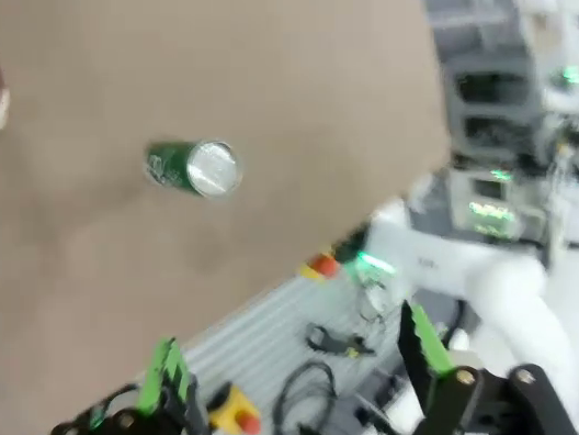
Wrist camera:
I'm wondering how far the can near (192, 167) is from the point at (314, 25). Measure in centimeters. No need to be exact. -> 37 centimeters.
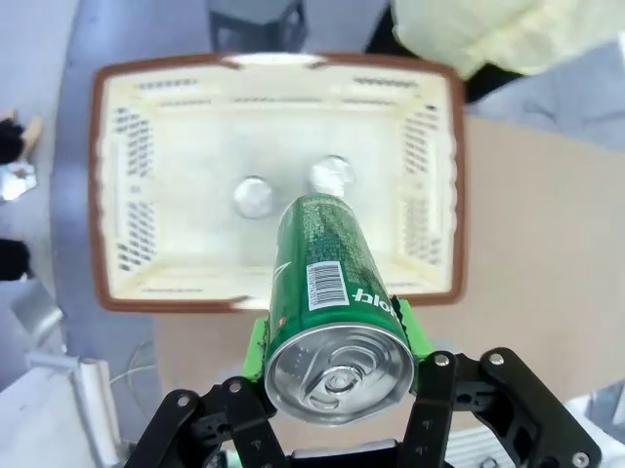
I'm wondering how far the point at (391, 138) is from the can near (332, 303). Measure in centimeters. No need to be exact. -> 46 centimeters.
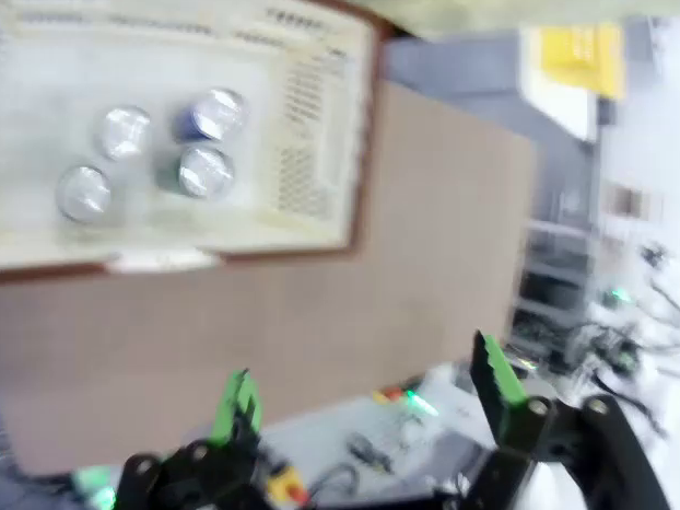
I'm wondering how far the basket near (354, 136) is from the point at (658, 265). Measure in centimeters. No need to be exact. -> 279 centimeters.
